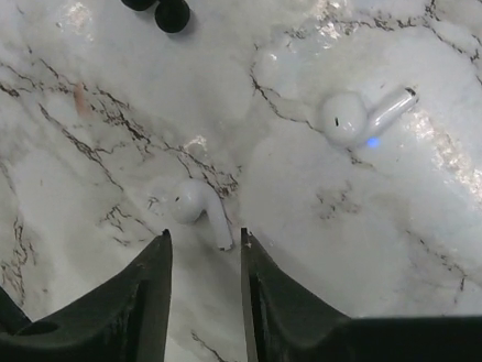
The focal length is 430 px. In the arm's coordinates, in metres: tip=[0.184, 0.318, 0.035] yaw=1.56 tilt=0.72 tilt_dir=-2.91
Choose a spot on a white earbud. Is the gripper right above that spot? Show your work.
White earbud: at (194, 197)
Where the gripper would land: (217, 232)
Error right in the picture ≈ -0.007 m
Error up in the picture ≈ 0.014 m
Picture right, in the arm's axes = (cos(yaw), sin(yaw)) = (cos(1.56), sin(1.56)) = (0.011, 1.000)
Picture up, in the arm's axes = (-sin(yaw), cos(yaw)) = (-1.000, 0.011)
Move = error right · picture right + error up · picture up = -0.007 · (0.011, 1.000) + 0.014 · (-1.000, 0.011) = (-0.014, -0.007) m
Target = tip + move = (0.184, 0.318) + (-0.014, -0.007) = (0.170, 0.311) m
Distance to move = √((-0.014)² + (-0.007)²) = 0.016 m
Lined up (within 0.02 m)? 0.016 < 0.02, so yes
